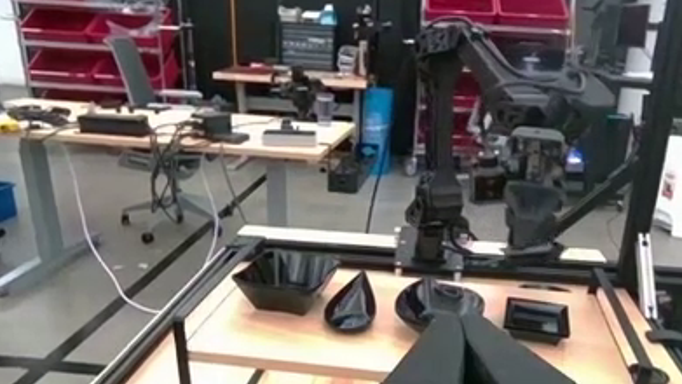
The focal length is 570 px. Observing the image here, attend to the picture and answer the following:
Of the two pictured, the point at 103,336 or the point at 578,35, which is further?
the point at 578,35

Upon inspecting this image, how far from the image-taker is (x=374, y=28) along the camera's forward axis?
3.85 meters

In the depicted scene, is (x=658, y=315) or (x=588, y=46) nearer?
(x=658, y=315)

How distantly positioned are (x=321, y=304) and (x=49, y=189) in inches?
102.23

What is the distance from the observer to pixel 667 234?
324.8 centimetres

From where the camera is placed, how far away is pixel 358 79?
381.6cm

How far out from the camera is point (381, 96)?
12.858 ft

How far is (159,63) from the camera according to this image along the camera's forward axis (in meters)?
3.96

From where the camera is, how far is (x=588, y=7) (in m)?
3.65

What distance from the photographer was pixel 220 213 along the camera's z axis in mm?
3483

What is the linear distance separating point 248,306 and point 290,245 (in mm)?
523

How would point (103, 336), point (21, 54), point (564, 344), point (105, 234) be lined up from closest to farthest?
point (564, 344) → point (103, 336) → point (105, 234) → point (21, 54)

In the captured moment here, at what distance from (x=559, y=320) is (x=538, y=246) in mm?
172

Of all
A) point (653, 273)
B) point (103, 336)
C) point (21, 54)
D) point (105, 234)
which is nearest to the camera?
point (653, 273)

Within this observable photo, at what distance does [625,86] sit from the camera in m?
3.38

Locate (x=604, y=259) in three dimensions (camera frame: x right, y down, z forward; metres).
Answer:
(0.494, 0.125, 1.002)

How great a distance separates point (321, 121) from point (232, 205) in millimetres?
1117

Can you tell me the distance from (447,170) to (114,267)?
233.0cm

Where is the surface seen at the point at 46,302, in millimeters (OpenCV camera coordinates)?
(-1254, 483, 2553)

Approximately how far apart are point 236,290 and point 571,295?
37.5cm

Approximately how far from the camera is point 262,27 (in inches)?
160.53

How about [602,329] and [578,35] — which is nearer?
[602,329]

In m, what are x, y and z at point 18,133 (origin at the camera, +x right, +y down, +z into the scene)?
(-1.215, -0.213, 2.338)
